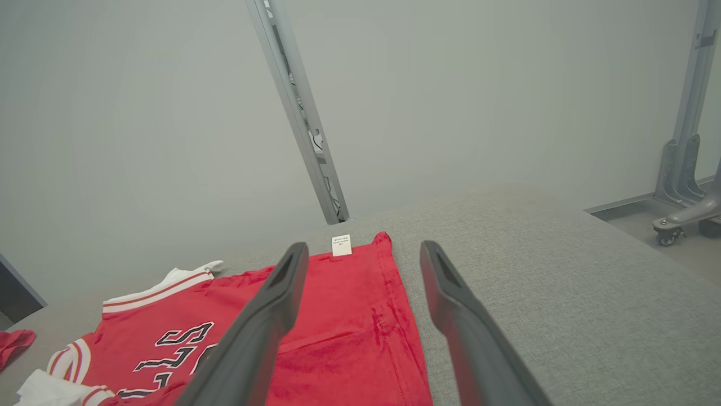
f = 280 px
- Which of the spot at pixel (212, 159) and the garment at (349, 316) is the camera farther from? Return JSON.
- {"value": "spot at pixel (212, 159)"}
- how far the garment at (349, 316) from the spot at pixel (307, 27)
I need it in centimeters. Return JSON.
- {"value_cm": 63.0}
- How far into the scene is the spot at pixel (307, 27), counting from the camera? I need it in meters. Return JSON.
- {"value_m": 0.600}
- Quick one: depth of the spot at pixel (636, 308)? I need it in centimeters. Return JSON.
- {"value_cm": 20.7}
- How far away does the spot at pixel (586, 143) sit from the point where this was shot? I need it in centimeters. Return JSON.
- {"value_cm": 70.7}
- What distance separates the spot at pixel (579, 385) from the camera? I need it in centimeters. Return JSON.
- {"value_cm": 17.3}
